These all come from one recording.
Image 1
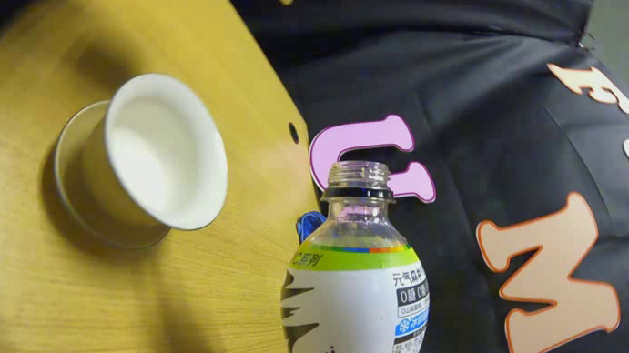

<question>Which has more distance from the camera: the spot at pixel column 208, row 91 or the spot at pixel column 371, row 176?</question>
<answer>The spot at pixel column 208, row 91</answer>
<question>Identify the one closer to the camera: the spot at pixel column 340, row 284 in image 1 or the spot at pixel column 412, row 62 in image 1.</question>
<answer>The spot at pixel column 340, row 284 in image 1</answer>
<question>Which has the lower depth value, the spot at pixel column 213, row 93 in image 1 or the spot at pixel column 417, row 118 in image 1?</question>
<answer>The spot at pixel column 213, row 93 in image 1</answer>
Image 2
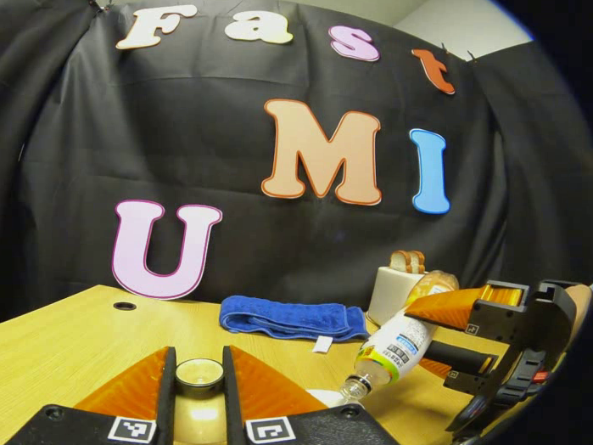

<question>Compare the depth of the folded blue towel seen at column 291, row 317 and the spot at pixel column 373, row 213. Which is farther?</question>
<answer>The spot at pixel column 373, row 213</answer>
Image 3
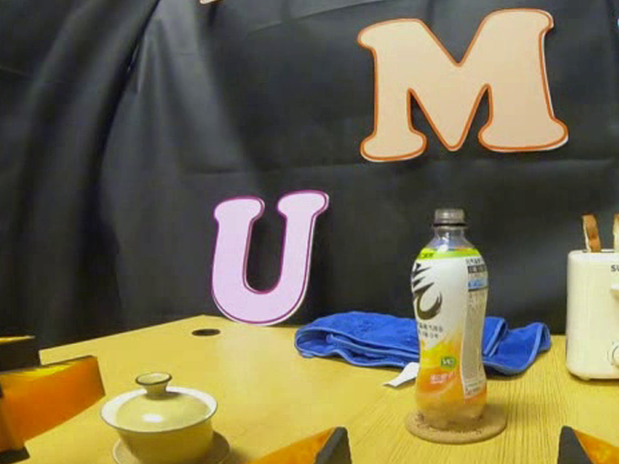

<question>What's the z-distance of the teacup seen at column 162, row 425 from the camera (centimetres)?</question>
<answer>27.5 centimetres</answer>
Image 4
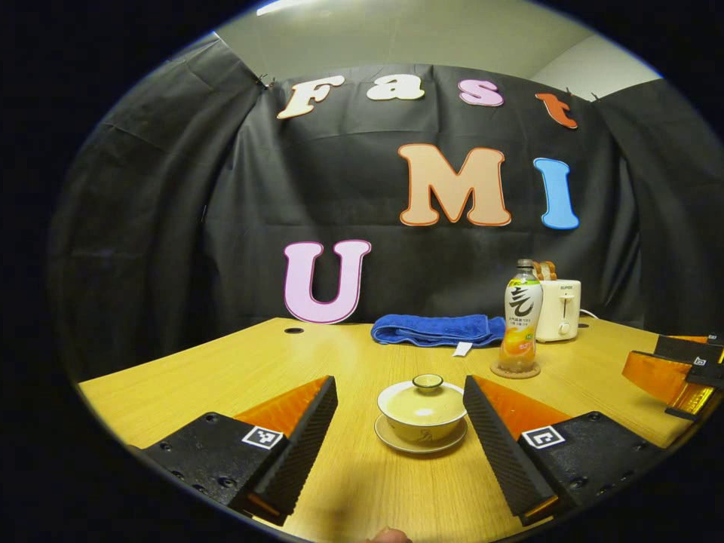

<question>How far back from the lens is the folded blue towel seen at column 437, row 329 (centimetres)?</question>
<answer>55.0 centimetres</answer>
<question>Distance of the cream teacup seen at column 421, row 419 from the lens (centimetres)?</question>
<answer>16.1 centimetres</answer>
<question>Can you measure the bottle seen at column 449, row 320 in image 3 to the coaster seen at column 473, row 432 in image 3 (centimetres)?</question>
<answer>12.5 centimetres</answer>
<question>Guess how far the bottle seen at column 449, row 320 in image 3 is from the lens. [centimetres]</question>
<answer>35.1 centimetres</answer>
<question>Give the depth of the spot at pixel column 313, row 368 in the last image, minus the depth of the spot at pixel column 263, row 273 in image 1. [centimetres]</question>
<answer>5.3 centimetres</answer>
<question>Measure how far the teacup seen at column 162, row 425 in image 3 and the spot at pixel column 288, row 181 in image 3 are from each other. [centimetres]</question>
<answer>76.4 centimetres</answer>
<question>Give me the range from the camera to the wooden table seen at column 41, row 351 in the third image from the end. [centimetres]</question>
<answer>20.0 centimetres</answer>
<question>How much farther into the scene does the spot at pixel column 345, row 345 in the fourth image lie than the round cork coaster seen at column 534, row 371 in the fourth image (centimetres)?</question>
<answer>25.8 centimetres</answer>
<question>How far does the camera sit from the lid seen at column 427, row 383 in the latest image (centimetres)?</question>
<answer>19.8 centimetres</answer>
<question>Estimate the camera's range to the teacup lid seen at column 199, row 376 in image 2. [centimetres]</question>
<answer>10.8 centimetres</answer>
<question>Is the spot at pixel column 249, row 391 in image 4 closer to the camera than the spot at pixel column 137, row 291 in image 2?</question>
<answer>Yes</answer>
